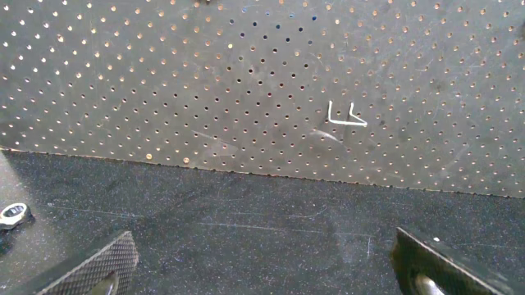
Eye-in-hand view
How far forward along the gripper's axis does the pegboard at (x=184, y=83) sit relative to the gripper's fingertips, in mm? About 248mm
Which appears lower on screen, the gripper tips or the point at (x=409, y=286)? The point at (x=409, y=286)
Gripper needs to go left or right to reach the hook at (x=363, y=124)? Right
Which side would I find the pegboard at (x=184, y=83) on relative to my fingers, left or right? Left
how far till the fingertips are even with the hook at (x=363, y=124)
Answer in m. About 0.230m
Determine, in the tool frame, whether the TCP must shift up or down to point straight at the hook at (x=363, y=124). Down
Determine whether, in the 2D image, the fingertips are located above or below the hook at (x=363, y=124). Below
